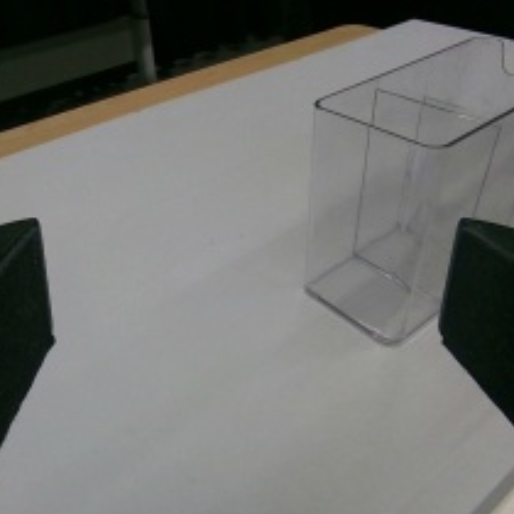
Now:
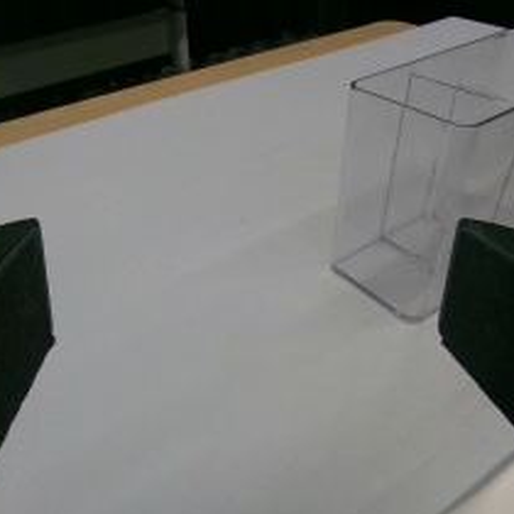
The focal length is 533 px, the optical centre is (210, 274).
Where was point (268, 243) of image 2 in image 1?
[239, 265]
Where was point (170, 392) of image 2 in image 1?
[142, 435]
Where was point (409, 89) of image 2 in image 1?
[375, 106]
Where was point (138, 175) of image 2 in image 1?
[103, 197]
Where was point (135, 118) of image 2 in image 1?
[99, 136]
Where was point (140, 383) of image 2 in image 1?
[111, 426]
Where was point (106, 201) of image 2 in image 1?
[70, 227]
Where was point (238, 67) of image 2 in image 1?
[203, 78]
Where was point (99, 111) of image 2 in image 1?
[61, 129]
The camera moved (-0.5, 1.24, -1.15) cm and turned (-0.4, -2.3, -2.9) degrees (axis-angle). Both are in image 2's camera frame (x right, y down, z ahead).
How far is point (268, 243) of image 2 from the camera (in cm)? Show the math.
In image 1: (239, 265)
Lens distortion: small
With the camera's turn undone = (239, 265) rotated by (0.4, 2.3, 2.9) degrees = (261, 263)
Shift in y = 263 - 243 = 20 px
Pixels from centre = 263 - 274 = -11 px
Depth = (focal length * move down - pixels from centre * move ahead) / shift = (533 * 1.24 - (-11) * (-1.15)) / 20 = (660.92 - 12.65) / 20 = 648.27 / 20 = 32.4 cm
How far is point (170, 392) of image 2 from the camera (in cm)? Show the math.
In image 1: (142, 435)
Lens distortion: small
With the camera's turn undone = (142, 435) rotated by (0.4, 2.3, 2.9) degrees = (156, 427)
Shift in y = 427 - 392 = 35 px
Pixels from centre = 427 - 274 = 153 px
Depth = (focal length * move down - pixels from centre * move ahead) / shift = (533 * 1.24 - 153 * (-1.15)) / 35 = (660.92 - (-175.95)) / 35 = 836.87 / 35 = 23.9 cm
